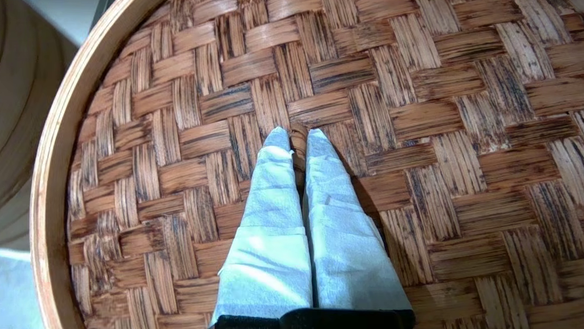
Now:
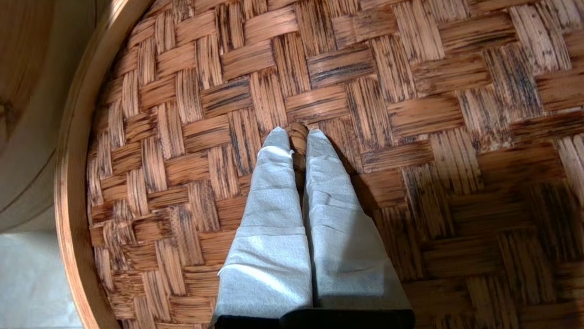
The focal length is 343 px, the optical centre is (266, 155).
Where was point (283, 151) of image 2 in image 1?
moved
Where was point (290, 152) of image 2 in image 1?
moved
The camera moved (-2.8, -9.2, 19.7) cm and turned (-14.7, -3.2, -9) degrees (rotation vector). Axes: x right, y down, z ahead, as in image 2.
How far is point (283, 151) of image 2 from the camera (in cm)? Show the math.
Same point in image 1: it moved, so can't triangulate
Depth by eye ≈ 11.3 cm
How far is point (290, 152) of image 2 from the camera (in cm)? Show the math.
Same point in image 1: it moved, so can't triangulate
Depth by eye ≈ 11.4 cm
